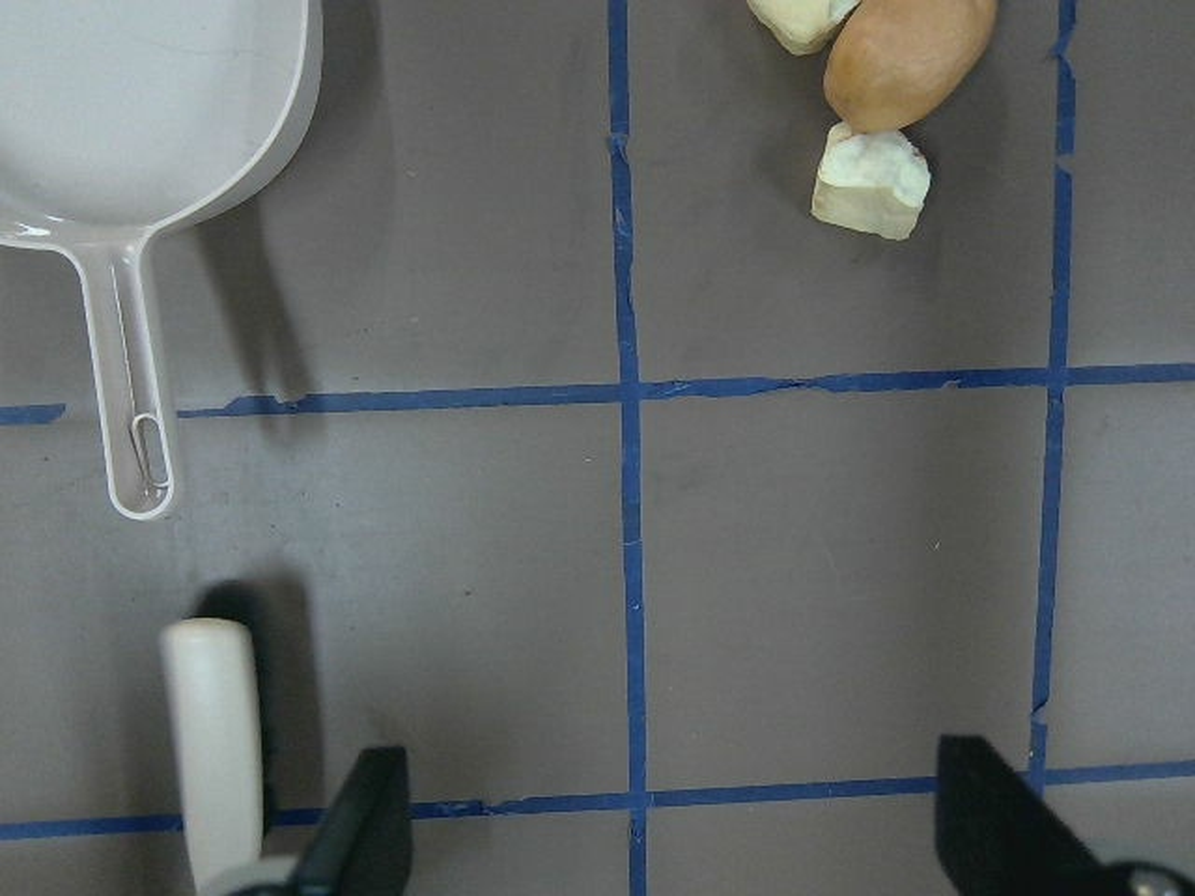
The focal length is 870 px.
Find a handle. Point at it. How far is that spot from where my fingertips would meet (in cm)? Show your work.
Where the fingertips would meet: pixel (665, 760), depth: about 16.0 cm
Handle: pixel (118, 297), depth: about 39.4 cm
Ahead = object depth - fingertip depth = 39.4 - 16.0 = 23.4 cm
Right of the fingertips: about -23.1 cm
Down from the fingertips: about -12.6 cm
Distance = sqrt(ahead^2 + right^2 + down^2) = sqrt(23.4^2 + (-23.1)^2 + (-12.6)^2) = 35.2 cm
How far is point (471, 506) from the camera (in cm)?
47.8
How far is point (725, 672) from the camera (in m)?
0.50
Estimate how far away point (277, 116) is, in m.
0.44
